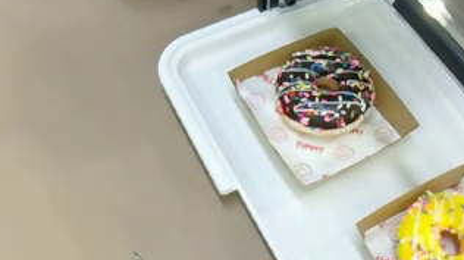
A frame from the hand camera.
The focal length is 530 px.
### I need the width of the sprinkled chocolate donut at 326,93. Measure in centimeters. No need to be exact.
9 centimetres

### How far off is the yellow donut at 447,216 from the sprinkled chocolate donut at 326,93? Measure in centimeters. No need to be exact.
16 centimetres

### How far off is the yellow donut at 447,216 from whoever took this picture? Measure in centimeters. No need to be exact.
43 centimetres

